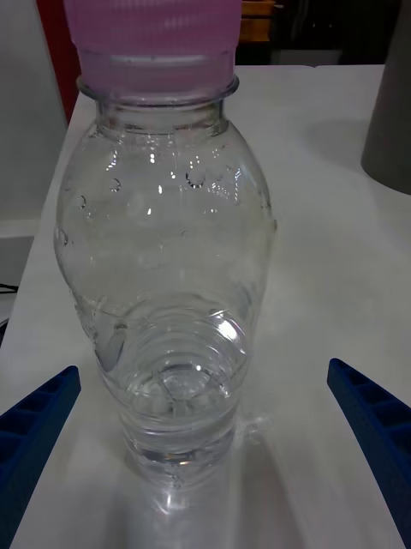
1. Looking at this photo, what's the depth of the point at (x=174, y=492)? I need it in centimeters. Round it. Tell me briefly.
18 centimeters from the camera.
2. Let me know whether the point at (x=341, y=61) is farther from the camera than 300 centimeters. Answer yes or no.
No.
3. From the viewpoint of this shot, is the point at (x=259, y=266) under 13 centimeters away? Answer yes or no.
No.
